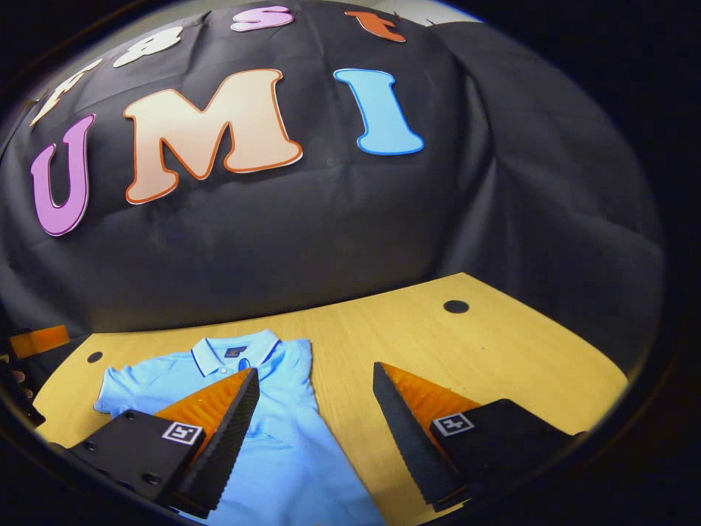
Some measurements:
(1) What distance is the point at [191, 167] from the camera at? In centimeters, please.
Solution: 32.1cm
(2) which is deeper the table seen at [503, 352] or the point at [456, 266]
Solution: the point at [456, 266]
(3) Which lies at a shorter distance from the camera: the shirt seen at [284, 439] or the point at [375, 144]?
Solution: the shirt seen at [284, 439]
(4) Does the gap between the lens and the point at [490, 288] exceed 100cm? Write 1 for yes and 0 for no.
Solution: 0
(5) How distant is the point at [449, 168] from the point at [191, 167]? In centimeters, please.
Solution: 57.3cm
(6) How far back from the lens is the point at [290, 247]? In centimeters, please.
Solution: 44.3cm
